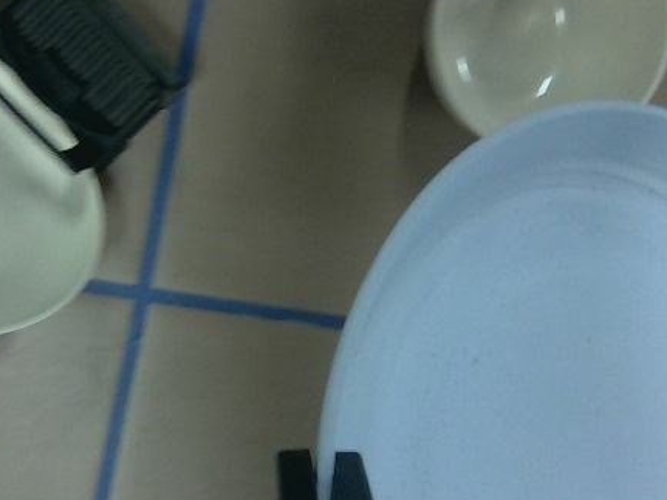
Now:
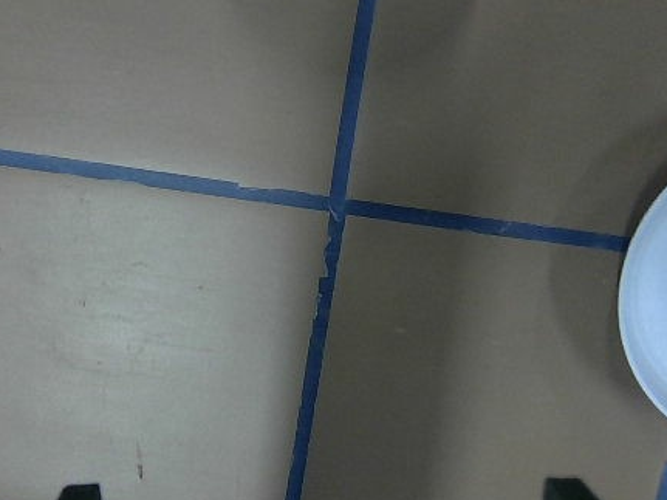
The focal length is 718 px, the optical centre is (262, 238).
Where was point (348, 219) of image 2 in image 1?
hidden
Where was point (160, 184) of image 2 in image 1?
[329, 326]
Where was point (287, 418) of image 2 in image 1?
out of view
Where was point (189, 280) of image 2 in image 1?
hidden
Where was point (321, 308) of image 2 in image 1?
hidden
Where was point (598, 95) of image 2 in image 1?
out of view
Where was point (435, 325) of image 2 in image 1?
hidden
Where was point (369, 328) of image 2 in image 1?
hidden
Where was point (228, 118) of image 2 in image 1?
hidden
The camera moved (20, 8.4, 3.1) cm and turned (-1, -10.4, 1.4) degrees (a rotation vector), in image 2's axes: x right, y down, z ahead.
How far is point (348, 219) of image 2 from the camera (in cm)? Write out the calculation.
Match in image 1: hidden, so can't triangulate
Estimated depth ≈ 44.9 cm
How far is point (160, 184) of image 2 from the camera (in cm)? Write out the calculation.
Match in image 1: (329, 326)
Lens distortion: small
Corrected for the turn = (329, 326) rotated by (1, 10.4, -1.4) degrees = (466, 313)
Parallax in x = 466 - 160 = 306 px
Pixels from centre = 466 - 262 = 204 px
Depth = (focal length · move right - pixels from centre · move ahead) / parallax = (718 · 20 - 204 · 3.1) / 306 = (14360 - 632.4) / 306 = 13727.6 / 306 = 44.9 cm
